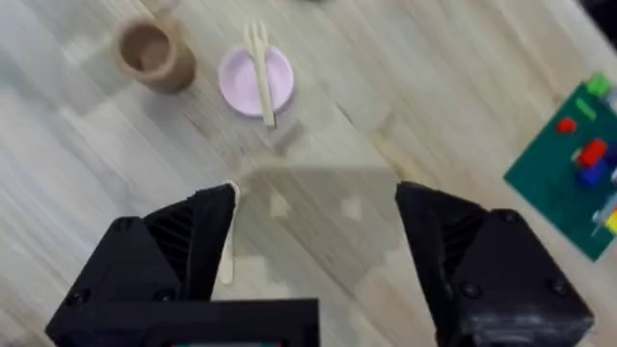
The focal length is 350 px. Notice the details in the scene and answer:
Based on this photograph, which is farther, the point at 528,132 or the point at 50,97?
the point at 528,132

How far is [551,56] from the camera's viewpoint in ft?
1.410

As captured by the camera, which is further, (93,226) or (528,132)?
(528,132)

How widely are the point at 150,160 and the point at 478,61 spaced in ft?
1.279

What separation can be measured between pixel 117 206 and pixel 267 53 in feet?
0.744

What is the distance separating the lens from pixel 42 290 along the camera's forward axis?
0.361m

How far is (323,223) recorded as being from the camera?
39.5 cm

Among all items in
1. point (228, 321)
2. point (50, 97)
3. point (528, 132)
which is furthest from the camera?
point (528, 132)

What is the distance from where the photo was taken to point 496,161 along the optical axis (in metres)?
0.420

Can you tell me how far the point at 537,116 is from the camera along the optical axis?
1.400 ft

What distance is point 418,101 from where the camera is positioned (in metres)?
0.409

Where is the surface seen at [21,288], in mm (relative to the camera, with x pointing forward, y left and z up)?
(359, 296, -123)

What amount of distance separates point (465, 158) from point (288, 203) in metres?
0.214

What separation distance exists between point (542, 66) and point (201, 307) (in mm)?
479

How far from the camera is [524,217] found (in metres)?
0.426

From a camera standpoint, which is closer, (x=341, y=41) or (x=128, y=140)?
(x=128, y=140)

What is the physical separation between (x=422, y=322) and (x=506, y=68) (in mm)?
316

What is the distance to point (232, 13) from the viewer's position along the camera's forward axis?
15.15 inches

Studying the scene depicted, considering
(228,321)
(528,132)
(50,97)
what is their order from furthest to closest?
(528,132)
(50,97)
(228,321)

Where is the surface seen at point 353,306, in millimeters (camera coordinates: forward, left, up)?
(398, -46, -156)

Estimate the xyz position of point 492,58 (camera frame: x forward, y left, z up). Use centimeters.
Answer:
(42.0, -21.4, 13.2)

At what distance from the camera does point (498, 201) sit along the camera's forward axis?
16.57 inches

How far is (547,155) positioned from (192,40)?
1.418 ft
